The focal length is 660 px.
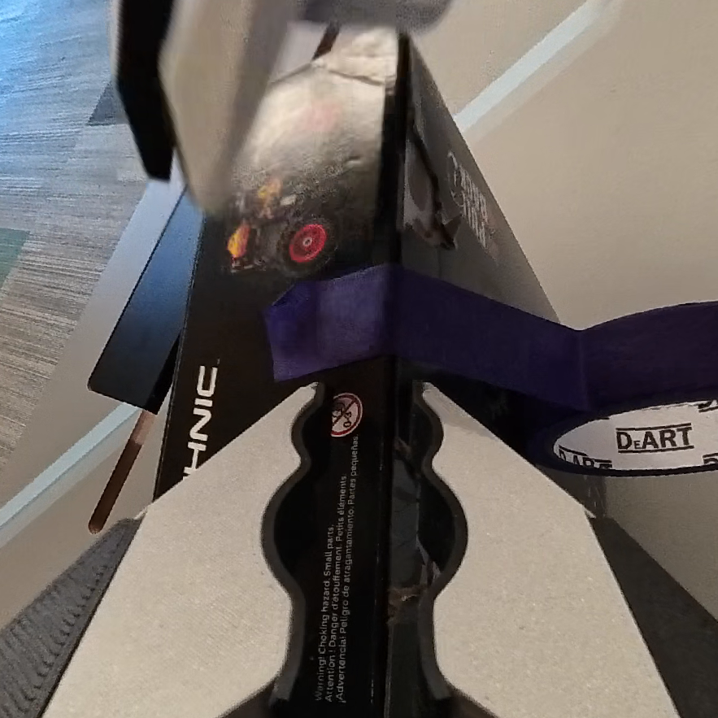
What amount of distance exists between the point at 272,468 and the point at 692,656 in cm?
6.4

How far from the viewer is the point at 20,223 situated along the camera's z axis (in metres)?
2.585

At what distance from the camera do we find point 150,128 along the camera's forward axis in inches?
6.38

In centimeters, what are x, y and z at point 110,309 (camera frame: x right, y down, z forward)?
(-25.1, -4.4, 68.9)

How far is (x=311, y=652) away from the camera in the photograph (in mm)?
129

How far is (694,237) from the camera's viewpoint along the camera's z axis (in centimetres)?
41.4

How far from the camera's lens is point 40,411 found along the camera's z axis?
0.676 meters

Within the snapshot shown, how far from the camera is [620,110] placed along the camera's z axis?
487 millimetres

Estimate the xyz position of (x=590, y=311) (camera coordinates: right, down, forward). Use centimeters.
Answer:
(15.0, -2.6, 42.5)

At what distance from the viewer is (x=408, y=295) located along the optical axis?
160 mm

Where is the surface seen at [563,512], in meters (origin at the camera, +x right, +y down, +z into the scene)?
(0.030, 0.023, 0.093)

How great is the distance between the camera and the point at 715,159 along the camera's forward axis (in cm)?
43.1

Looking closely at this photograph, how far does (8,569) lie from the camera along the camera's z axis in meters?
0.593
